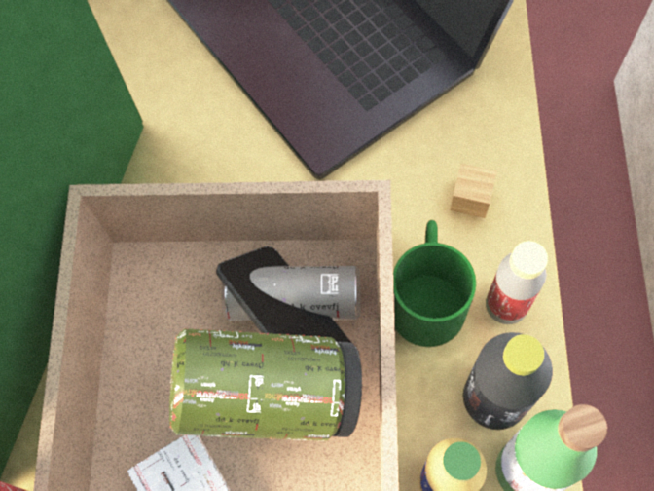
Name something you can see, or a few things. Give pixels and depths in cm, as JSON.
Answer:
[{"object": "cube", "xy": [473, 190], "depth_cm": 90.4}, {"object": "jar", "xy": [264, 386], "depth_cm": 70.6}, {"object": "can", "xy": [305, 290], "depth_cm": 85.2}, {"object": "bottle", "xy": [517, 283], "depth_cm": 79.4}]

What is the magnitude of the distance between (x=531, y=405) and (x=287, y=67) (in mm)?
462

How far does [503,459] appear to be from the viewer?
31.14 inches

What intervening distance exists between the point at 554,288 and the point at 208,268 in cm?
35.2

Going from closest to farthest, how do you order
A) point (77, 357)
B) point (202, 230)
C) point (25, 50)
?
point (25, 50) → point (77, 357) → point (202, 230)

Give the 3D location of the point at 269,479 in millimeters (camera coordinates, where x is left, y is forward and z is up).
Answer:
(55, 840, -221)

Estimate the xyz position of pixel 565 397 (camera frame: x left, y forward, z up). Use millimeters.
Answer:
(-229, 861, -146)

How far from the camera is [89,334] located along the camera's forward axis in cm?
84.8

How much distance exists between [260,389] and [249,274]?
18.1 centimetres

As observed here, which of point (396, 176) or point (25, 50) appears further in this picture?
point (396, 176)

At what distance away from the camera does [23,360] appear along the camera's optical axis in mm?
838

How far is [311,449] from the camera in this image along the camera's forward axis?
0.85 metres

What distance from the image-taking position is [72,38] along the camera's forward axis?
77.3 centimetres

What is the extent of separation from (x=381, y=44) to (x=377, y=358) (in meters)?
0.36

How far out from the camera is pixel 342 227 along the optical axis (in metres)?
0.90

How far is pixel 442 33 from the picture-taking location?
1001mm

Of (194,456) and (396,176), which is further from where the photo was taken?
(396,176)

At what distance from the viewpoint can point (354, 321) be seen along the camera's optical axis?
89.4cm
